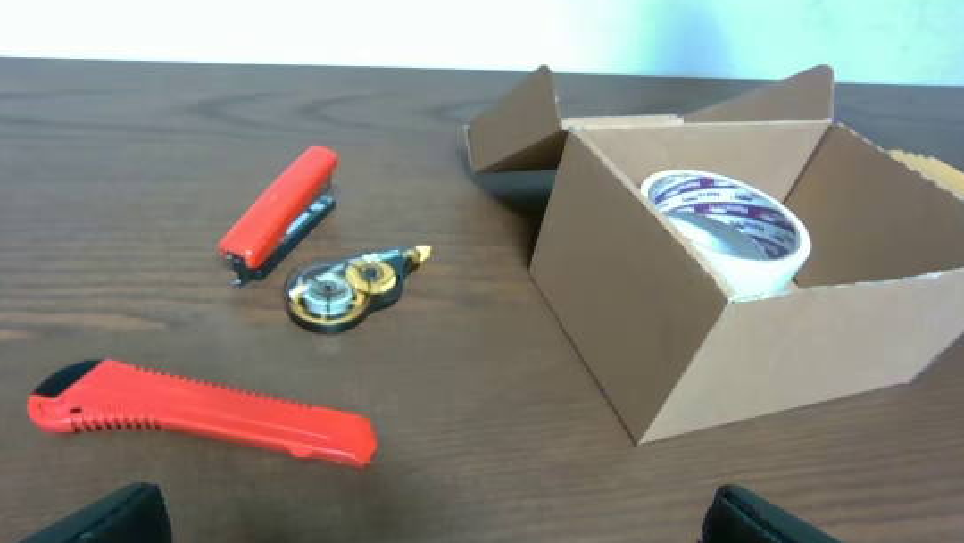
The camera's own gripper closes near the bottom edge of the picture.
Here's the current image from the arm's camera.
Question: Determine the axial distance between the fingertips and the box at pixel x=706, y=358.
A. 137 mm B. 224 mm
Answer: A. 137 mm

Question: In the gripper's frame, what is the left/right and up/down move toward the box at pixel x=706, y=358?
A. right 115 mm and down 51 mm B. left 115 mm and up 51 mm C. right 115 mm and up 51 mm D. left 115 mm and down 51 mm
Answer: A. right 115 mm and down 51 mm

